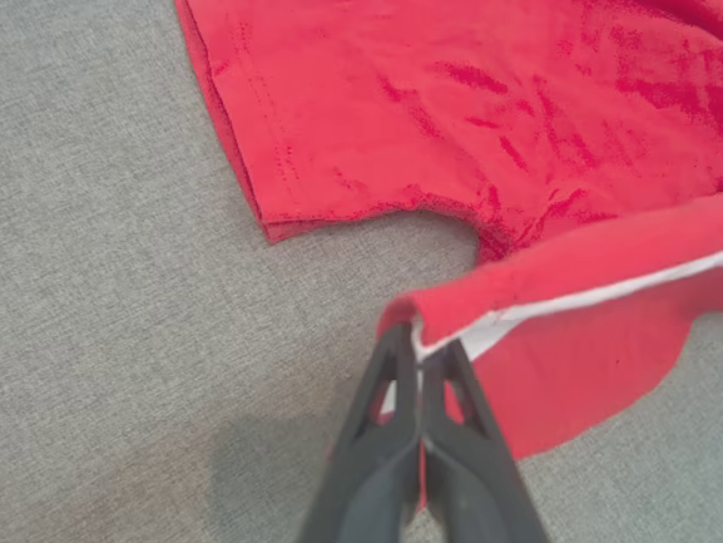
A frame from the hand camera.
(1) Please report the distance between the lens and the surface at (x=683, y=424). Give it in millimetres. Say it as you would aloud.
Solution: Two hundred fifty-five millimetres.
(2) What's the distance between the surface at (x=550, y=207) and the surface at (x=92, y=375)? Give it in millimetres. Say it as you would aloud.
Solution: One hundred seventy-eight millimetres.
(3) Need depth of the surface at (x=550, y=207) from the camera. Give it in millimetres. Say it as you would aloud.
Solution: Two hundred forty-seven millimetres.
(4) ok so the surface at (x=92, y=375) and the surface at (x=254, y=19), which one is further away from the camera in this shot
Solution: The surface at (x=254, y=19).
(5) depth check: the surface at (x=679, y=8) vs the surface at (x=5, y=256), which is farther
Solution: The surface at (x=679, y=8).
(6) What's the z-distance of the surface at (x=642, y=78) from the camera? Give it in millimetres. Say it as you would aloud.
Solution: Two hundred sixty-eight millimetres.
